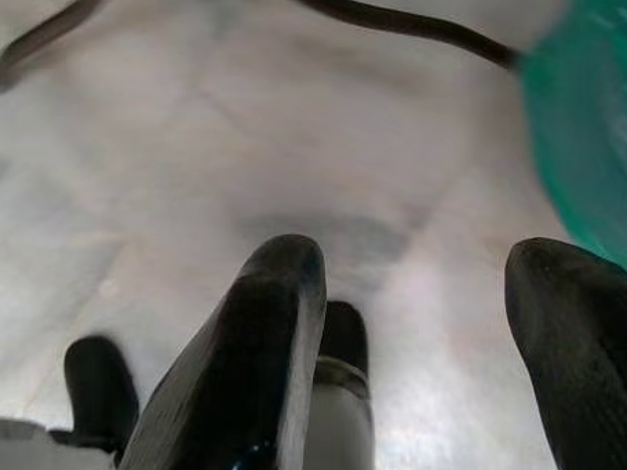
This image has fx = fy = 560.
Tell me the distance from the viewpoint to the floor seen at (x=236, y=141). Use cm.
66.4 centimetres
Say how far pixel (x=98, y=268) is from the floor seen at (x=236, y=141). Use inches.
8.7 inches
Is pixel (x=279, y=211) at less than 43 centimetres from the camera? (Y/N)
N
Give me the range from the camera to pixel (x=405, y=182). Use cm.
64.5 centimetres
